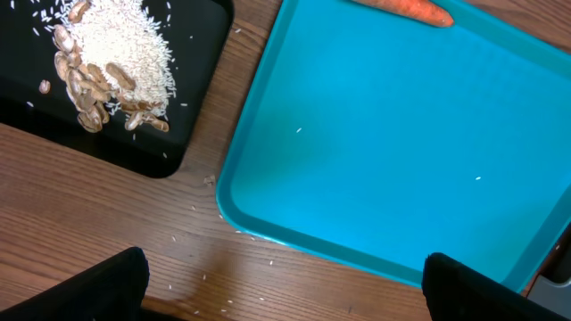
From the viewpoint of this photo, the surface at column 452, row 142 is 0.327 metres away.
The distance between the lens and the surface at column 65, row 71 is 0.273 metres.
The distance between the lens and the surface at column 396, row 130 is 0.319 metres.
